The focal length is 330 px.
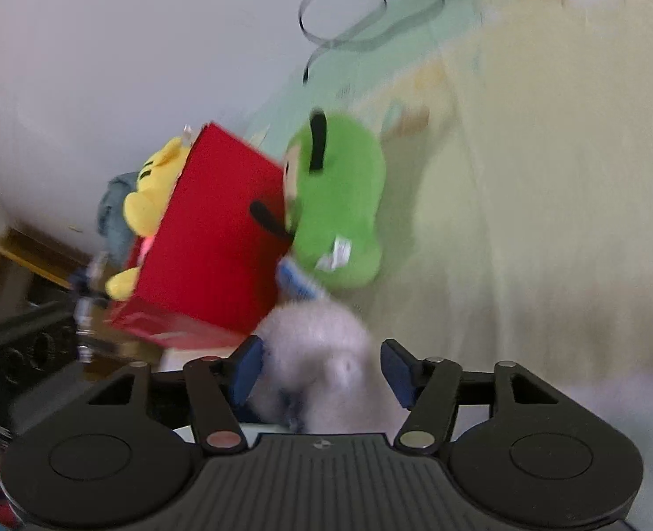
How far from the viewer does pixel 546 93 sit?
0.162m

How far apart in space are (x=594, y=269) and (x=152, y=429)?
17.0 centimetres

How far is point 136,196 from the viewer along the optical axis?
25.6 centimetres

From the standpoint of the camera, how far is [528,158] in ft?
0.531

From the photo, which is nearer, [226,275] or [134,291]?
[134,291]

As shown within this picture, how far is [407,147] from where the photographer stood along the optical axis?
256 mm

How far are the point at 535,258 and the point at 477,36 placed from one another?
0.802 feet

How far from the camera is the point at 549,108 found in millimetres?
158

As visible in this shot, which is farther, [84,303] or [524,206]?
[84,303]

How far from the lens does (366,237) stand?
0.206 m

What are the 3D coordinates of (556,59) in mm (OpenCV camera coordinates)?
(168, -151, 161)

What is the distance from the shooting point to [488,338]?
0.474 feet

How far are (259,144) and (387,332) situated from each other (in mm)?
526

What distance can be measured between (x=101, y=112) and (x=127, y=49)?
0.286 meters

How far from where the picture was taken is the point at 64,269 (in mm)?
1947

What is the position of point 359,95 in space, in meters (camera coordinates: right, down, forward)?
(0.042, -0.210, 0.369)

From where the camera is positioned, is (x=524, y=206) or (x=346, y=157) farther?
(x=346, y=157)

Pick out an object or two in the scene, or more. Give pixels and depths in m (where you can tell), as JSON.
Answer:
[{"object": "red box", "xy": [209, 241], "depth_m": 0.278}, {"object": "rabbit", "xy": [319, 353], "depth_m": 0.129}, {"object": "yellow plush toy", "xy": [146, 197], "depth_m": 0.255}, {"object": "cable", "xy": [346, 21]}]
